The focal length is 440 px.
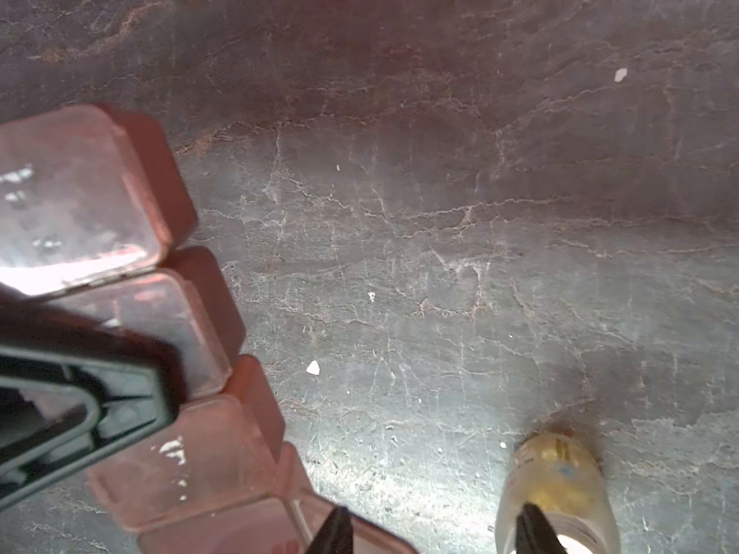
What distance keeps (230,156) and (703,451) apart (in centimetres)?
33.1

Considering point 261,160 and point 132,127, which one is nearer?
point 132,127

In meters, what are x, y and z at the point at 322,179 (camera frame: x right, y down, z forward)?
(-0.028, -0.058, 0.292)

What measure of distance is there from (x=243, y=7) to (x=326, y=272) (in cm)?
18.3

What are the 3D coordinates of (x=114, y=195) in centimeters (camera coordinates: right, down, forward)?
(-4.5, -1.4, 8.7)

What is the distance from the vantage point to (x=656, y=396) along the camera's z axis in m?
0.211

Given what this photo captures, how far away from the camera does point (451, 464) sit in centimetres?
25.3

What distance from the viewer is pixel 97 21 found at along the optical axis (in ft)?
1.220

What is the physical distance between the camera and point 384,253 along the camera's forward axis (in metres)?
0.274

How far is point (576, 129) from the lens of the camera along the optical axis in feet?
0.758

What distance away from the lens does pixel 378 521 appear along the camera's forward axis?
0.884 ft

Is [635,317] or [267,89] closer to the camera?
[635,317]

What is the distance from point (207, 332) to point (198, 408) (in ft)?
0.056

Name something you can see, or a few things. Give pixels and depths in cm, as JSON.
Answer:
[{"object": "containers", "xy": [163, 338], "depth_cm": 9.7}, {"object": "amber bottle", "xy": [561, 502], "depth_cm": 16.0}]

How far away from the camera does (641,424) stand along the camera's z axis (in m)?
0.213

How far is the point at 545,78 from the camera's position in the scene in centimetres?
23.8

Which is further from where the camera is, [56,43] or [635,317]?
[56,43]

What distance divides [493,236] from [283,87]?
169 mm
